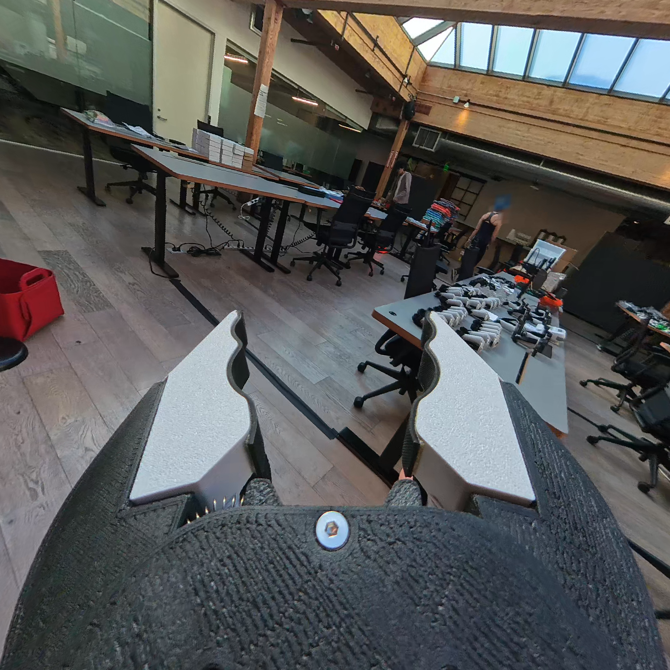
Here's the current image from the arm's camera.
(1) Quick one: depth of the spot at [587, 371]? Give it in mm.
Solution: Roughly 3922 mm from the viewpoint.
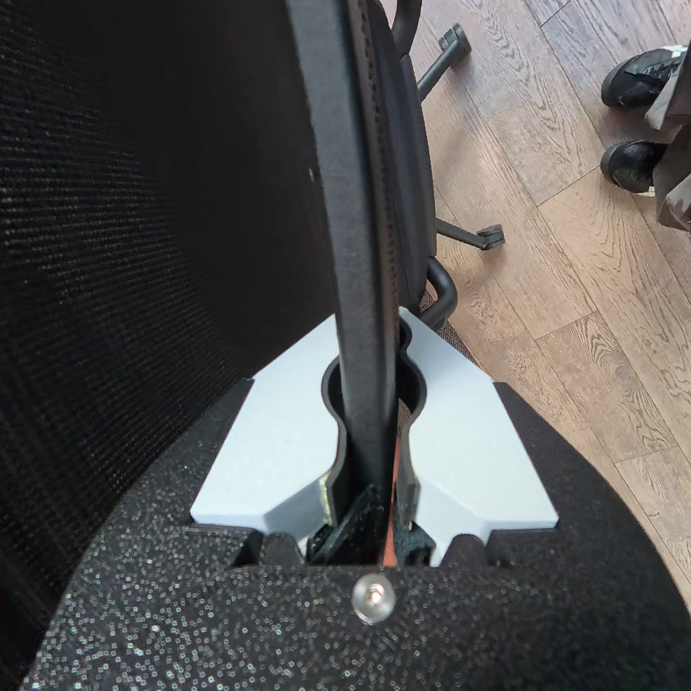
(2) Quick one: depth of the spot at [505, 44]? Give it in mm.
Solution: Roughly 738 mm from the viewpoint.
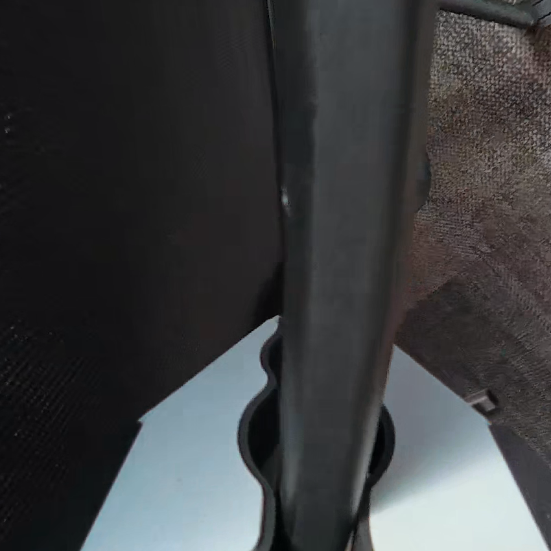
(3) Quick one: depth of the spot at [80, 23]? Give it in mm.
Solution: Roughly 157 mm from the viewpoint.
